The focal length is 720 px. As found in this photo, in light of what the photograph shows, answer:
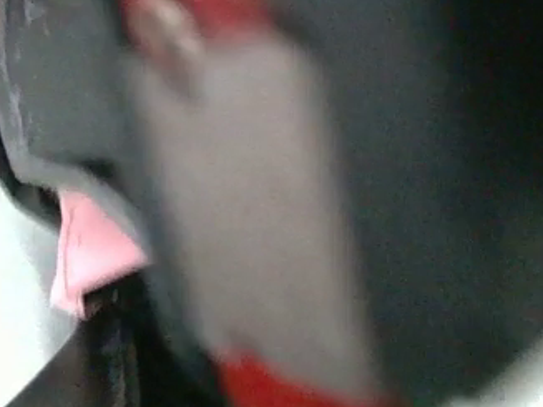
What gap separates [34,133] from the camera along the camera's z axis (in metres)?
0.10

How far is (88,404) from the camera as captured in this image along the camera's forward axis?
0.08 meters

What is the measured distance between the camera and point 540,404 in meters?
0.18

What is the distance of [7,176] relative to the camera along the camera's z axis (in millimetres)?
155

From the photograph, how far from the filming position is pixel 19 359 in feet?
0.56
